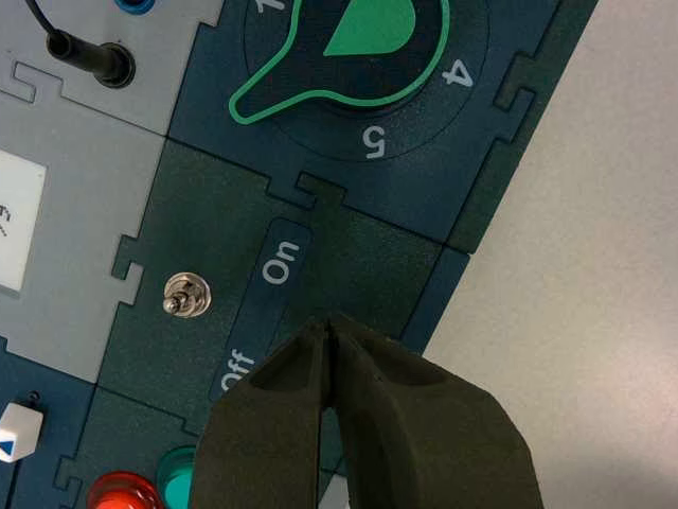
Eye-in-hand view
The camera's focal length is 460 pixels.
### Nearer to camera: the spot at (647, 428), or the spot at (109, 72)?
the spot at (109, 72)

### Nearer to camera: the spot at (416, 244), or the spot at (676, 390)?
the spot at (416, 244)

### Nearer to camera: the spot at (356, 90), or the spot at (13, 221)?
the spot at (356, 90)

